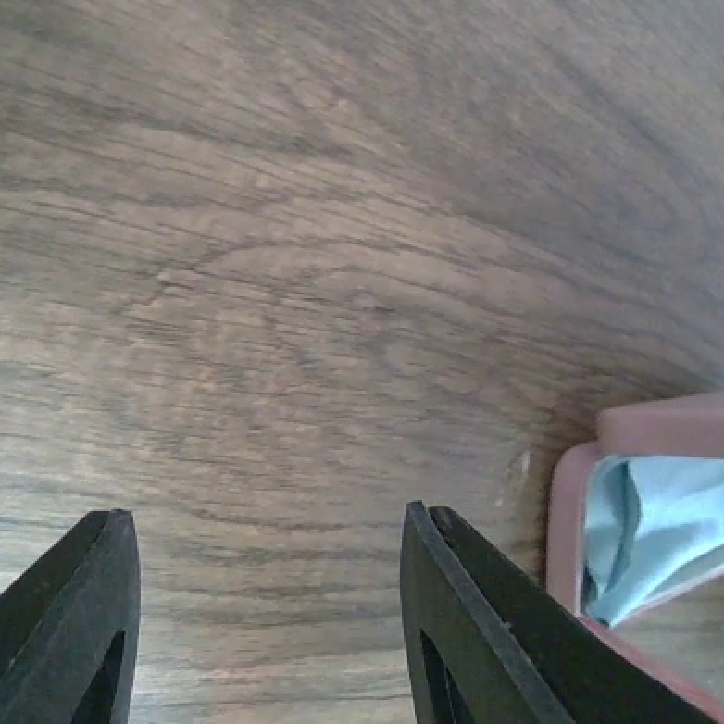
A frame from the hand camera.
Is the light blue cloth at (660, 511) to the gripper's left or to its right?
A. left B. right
B. right

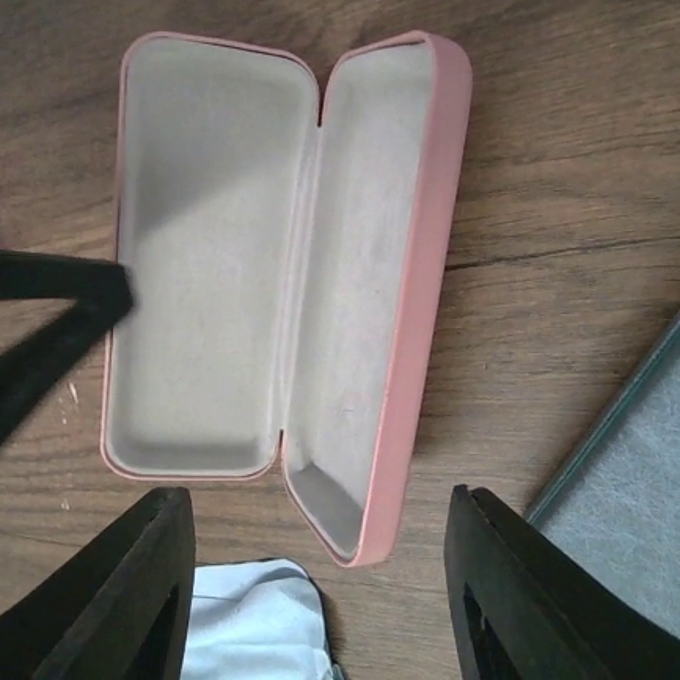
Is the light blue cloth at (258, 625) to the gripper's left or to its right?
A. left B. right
A. left

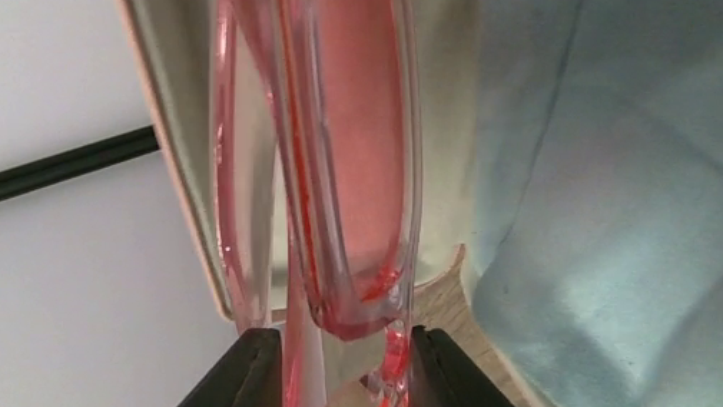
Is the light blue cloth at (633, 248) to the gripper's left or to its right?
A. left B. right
B. right

